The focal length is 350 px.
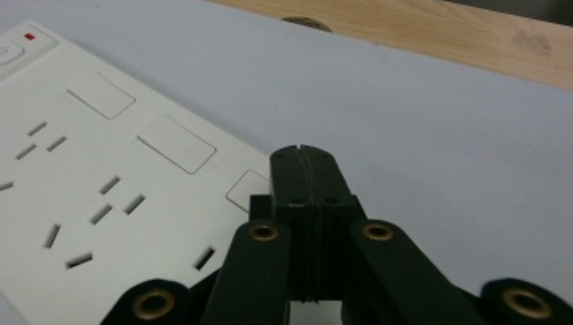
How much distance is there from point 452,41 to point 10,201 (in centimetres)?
25.9

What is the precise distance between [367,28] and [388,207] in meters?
0.15

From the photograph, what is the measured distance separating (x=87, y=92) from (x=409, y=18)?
21.7cm

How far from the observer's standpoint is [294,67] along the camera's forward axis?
0.19m

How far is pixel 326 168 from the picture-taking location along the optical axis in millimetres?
95

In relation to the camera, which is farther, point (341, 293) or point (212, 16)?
point (212, 16)

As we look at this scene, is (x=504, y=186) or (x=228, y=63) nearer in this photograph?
(x=504, y=186)

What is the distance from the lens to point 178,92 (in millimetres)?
177

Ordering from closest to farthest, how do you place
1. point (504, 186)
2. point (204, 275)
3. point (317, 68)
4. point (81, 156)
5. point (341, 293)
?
point (341, 293) < point (204, 275) < point (81, 156) < point (504, 186) < point (317, 68)

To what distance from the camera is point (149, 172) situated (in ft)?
0.40

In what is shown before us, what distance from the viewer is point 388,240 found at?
2.76 inches

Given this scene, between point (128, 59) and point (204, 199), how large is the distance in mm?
120

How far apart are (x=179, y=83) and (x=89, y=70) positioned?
4.5 cm

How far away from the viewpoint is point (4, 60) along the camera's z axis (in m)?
0.15

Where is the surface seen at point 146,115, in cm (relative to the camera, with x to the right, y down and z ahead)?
(-5.6, -1.9, 13.5)

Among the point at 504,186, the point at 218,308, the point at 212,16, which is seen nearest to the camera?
the point at 218,308

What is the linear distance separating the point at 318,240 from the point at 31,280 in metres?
0.09

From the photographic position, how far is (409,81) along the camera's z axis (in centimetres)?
18.7

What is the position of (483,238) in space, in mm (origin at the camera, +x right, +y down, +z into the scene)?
(75, 29, 139)

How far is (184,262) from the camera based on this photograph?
104mm

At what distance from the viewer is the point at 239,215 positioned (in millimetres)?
113

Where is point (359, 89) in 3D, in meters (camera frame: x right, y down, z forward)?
(0.037, -0.038, 0.182)
